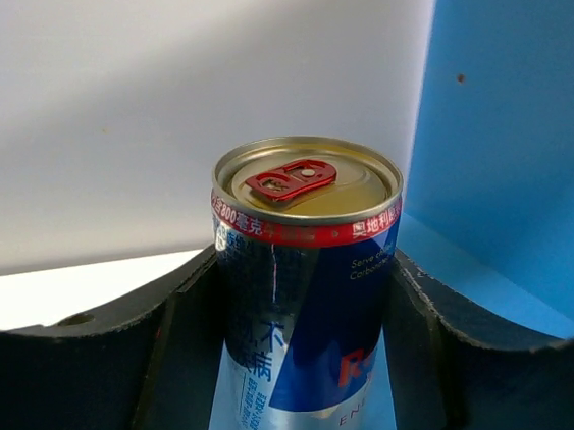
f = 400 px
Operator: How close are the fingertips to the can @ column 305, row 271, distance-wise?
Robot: The can @ column 305, row 271 is 0.049 m away.
